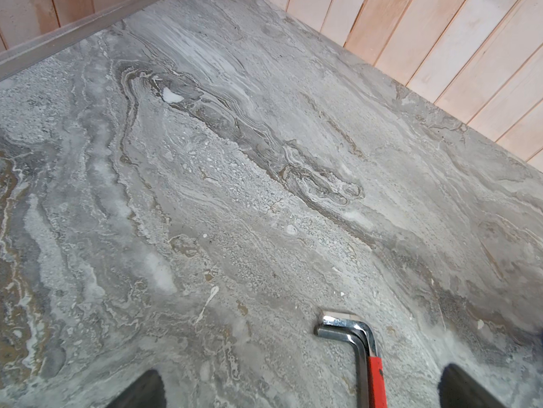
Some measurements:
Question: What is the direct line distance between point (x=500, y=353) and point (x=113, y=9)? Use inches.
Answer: About 25.0 inches.

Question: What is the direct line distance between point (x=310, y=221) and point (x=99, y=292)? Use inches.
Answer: About 6.9 inches.

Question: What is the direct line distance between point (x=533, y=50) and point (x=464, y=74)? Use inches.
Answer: About 3.9 inches.

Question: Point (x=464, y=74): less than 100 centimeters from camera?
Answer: Yes.

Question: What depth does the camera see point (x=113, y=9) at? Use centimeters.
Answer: About 44.8 centimeters.

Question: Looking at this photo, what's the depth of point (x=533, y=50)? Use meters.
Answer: About 0.426 meters.

